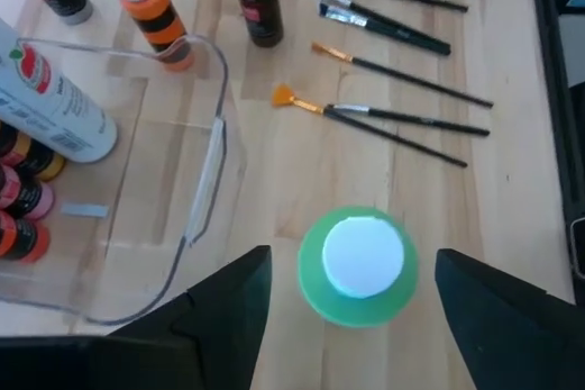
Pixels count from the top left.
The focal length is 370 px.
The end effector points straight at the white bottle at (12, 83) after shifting 8 inches to the left and 2 inches up.
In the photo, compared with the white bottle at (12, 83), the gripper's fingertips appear lower.
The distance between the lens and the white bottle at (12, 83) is 8 inches.
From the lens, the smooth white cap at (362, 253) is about 5 inches away.
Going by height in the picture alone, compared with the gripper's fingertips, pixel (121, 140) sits higher.
